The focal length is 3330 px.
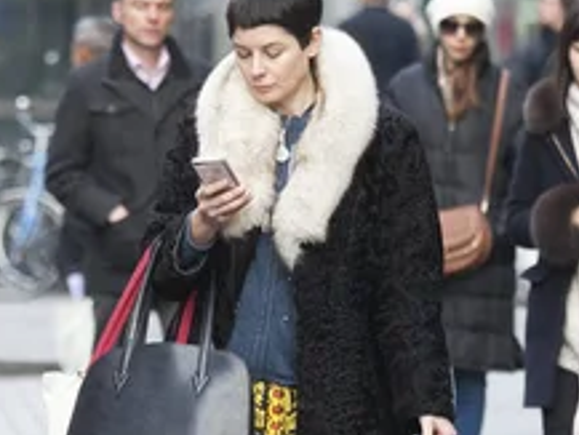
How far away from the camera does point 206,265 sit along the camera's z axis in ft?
20.2

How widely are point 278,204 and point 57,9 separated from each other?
16.4 metres

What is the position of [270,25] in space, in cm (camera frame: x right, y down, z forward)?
(-3, -35, 617)

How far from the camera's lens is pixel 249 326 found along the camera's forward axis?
244 inches

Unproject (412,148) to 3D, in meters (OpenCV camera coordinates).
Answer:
(0.23, -0.13, 6.35)

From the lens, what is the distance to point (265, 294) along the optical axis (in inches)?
244

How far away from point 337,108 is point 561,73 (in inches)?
99.0

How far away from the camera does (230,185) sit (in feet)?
19.7

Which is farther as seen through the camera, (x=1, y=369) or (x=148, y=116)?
(x=1, y=369)

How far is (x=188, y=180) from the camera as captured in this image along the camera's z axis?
6.34 m

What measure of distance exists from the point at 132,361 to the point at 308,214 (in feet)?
1.39

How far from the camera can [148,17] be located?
1030cm

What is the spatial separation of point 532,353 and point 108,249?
224 cm

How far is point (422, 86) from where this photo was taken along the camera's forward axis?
1068cm

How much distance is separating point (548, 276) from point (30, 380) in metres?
9.00

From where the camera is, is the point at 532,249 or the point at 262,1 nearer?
the point at 262,1

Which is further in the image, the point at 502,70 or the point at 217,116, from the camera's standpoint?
the point at 502,70

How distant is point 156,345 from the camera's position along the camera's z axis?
6137 millimetres

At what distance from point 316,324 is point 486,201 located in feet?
14.6

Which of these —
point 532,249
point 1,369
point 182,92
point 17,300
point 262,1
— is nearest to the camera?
point 262,1

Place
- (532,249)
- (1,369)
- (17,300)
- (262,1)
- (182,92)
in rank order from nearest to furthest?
(262,1)
(532,249)
(182,92)
(1,369)
(17,300)

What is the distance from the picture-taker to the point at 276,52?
6.20 m

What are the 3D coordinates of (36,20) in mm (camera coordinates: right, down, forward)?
(-1707, -1329, 22529)
